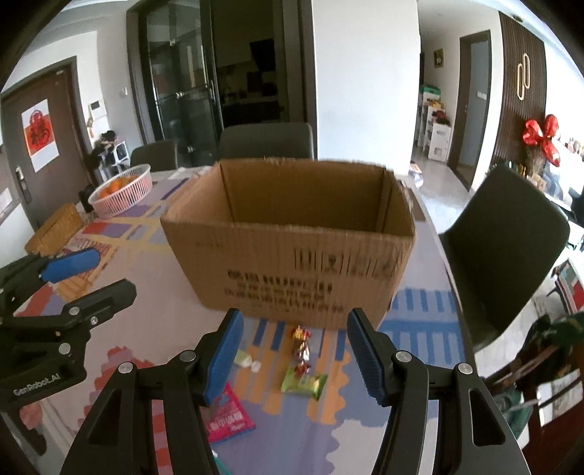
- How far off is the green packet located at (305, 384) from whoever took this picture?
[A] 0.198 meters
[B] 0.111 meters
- A
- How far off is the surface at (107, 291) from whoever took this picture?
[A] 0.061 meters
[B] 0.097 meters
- B
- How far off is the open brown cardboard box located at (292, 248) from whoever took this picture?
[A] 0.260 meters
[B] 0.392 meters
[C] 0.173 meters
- C
